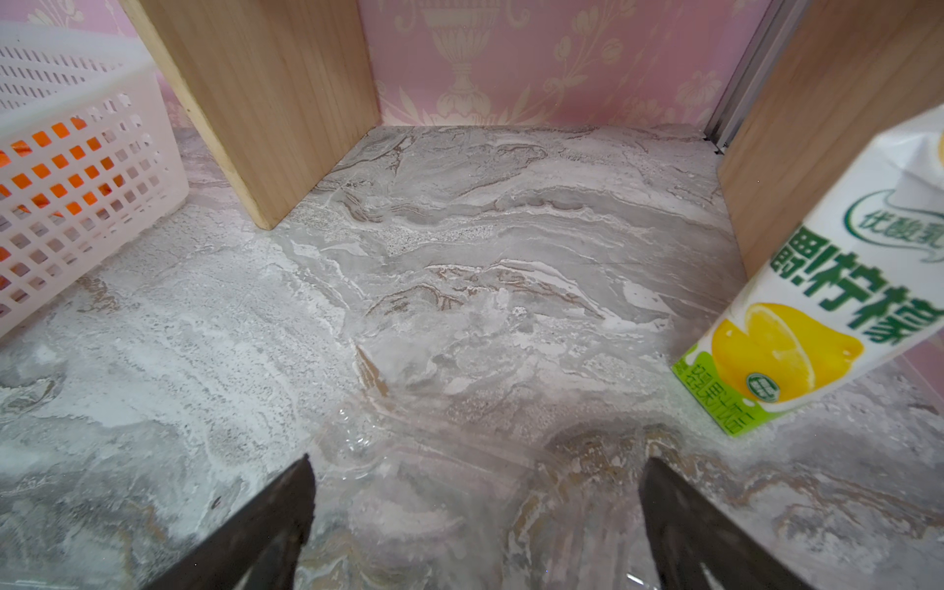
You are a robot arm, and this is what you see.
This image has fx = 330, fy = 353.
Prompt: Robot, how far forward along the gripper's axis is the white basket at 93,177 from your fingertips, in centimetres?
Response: About 16.6 centimetres.

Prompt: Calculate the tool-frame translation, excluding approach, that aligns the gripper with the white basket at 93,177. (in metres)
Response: 0.257 metres left; 0.051 metres up.

